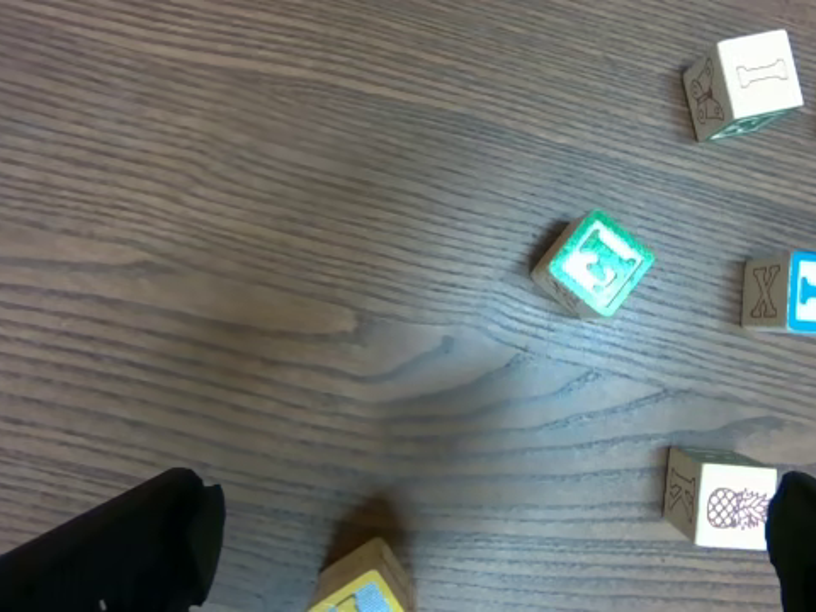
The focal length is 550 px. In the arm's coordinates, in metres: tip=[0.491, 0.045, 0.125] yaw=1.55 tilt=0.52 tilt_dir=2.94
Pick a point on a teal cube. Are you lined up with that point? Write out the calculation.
Teal cube: pixel (592, 264)
Where the gripper would land: (438, 410)
Offset right in the picture ≈ 0.054 m
Offset up in the picture ≈ 0.057 m
Picture right, in the arm's axes = (cos(yaw), sin(yaw)) = (cos(1.55), sin(1.55)) = (0.021, 1.000)
Picture up, in the arm's axes = (-sin(yaw), cos(yaw)) = (-1.000, 0.021)
Move = offset right × picture right + offset up × picture up = 0.054 × (0.021, 1.000) + 0.057 × (-1.000, 0.021) = (-0.056, 0.055) m
Goal = tip + move = (0.491, 0.045) + (-0.056, 0.055) = (0.435, 0.100) m
Distance to move = √((-0.056)² + 0.055²) = 0.078 m
Lined up (within 0.02 m)? 0.078 ≥ 0.02, so no
